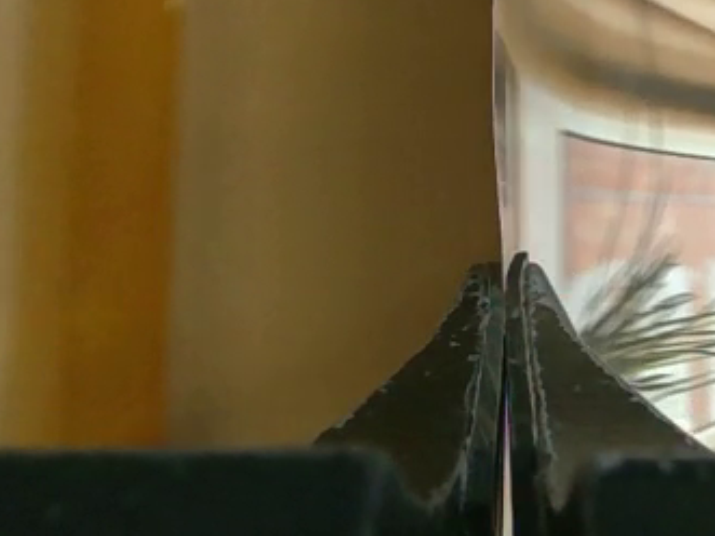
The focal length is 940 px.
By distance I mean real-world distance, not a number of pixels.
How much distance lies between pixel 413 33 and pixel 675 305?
145 millimetres

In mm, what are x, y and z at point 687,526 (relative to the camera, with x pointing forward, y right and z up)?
(32, 12, -9)

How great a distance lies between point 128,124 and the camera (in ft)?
0.652

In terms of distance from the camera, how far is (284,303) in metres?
0.227

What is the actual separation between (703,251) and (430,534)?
0.312 meters

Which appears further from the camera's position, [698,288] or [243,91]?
[698,288]

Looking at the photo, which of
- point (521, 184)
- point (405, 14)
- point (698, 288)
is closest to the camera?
point (405, 14)

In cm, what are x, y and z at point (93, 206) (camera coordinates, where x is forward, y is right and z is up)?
(19.6, -5.1, 1.3)

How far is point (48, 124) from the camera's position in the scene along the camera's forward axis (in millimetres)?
190

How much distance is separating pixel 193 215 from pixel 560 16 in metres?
0.133

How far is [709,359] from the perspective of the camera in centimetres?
33.7

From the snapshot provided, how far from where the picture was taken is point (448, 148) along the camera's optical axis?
0.256 m

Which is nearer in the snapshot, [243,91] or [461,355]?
[461,355]

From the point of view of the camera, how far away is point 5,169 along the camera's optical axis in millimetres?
186

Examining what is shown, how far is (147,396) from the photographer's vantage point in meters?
0.208

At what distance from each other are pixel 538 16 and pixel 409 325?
0.327 ft

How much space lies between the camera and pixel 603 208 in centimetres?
29.3

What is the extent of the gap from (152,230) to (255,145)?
31 mm

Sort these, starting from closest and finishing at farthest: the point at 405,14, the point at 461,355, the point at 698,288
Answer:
the point at 461,355 < the point at 405,14 < the point at 698,288

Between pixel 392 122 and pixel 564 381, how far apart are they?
15.7 centimetres

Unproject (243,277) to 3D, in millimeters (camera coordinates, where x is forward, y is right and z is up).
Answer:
(220, -25, -2)

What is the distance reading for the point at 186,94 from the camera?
206 millimetres

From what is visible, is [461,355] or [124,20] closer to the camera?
[461,355]
